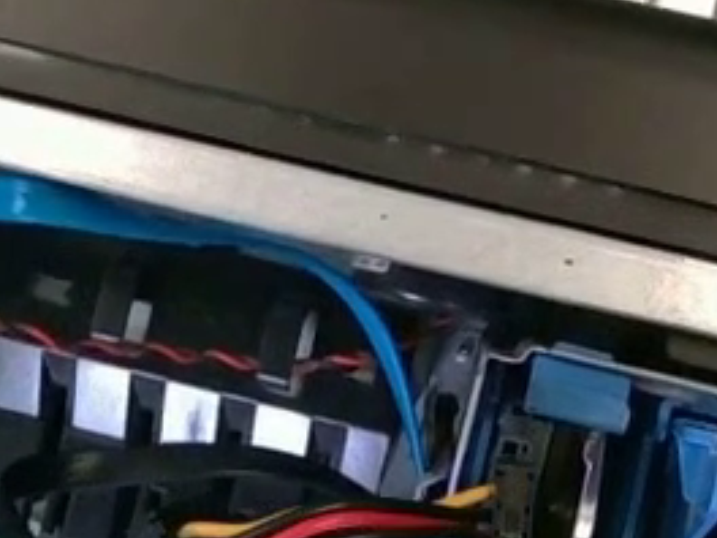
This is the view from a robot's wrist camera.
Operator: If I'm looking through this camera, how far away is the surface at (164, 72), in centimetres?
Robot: 16.4 cm
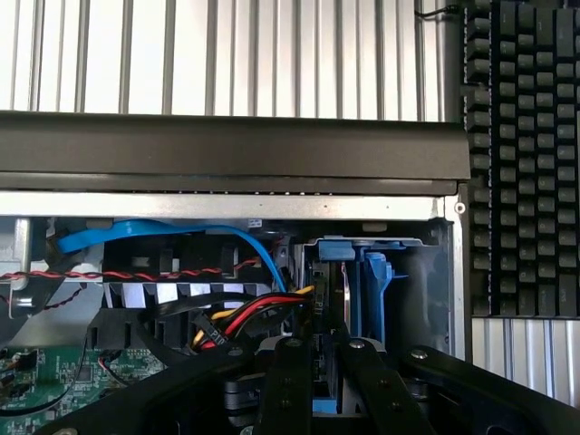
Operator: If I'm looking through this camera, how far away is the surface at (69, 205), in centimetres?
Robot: 15.2 cm
